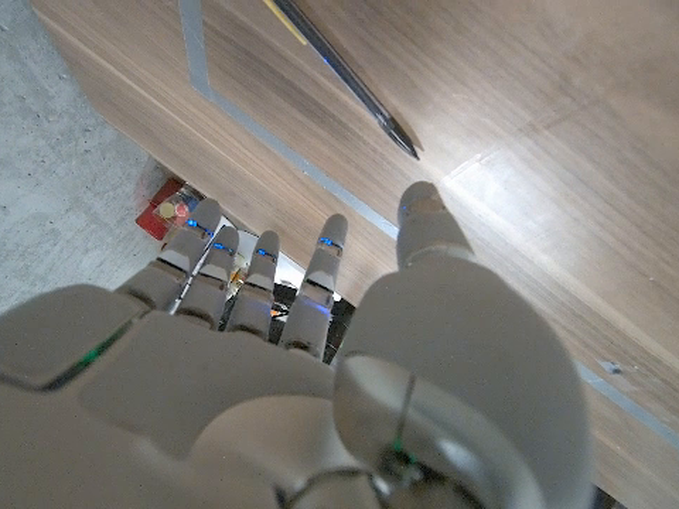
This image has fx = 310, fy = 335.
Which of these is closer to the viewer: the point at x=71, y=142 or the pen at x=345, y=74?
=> Closer: the pen at x=345, y=74
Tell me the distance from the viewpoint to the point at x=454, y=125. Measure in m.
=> I'd say 0.183 m.
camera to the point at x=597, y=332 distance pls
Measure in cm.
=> Its depth is about 26.7 cm.
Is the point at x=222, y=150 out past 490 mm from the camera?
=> no
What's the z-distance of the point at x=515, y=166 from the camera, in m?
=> The depth is 0.186 m.
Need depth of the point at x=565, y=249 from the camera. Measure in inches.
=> It's 8.5 in away.
